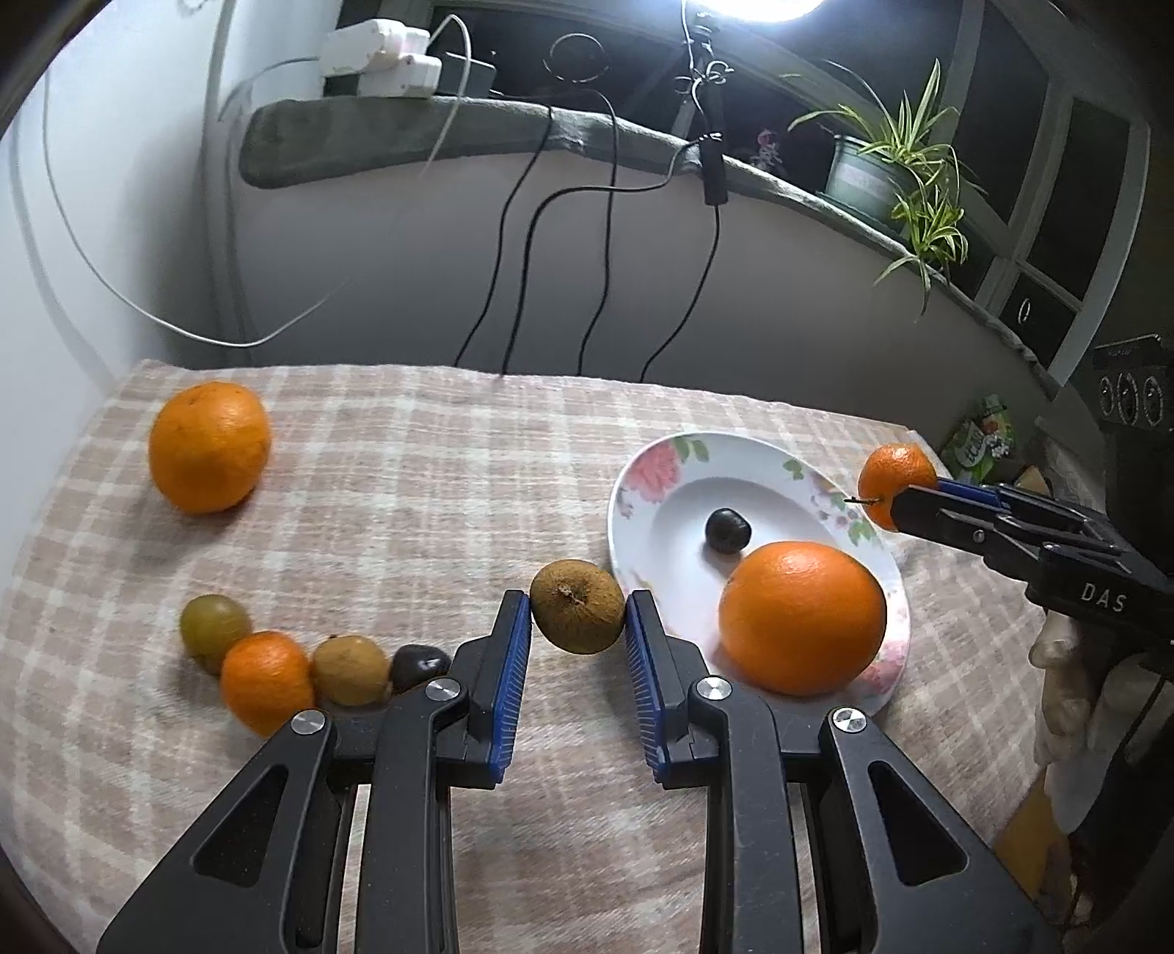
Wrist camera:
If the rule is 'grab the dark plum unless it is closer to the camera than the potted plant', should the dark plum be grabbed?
no
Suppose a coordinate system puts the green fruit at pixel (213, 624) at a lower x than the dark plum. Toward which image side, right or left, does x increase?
right
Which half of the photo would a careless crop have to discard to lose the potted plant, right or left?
right
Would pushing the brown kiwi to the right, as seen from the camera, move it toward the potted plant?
yes
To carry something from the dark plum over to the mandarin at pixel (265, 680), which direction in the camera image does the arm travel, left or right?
left
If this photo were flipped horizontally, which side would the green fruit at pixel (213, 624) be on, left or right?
right
